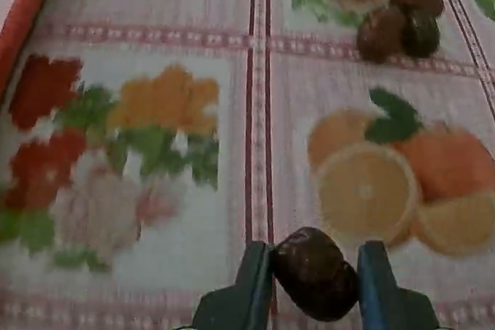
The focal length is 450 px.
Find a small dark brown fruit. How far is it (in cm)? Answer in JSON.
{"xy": [309, 263], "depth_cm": 11.2}
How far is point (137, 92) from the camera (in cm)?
16.9
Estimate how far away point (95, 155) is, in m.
0.150
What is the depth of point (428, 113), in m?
0.200
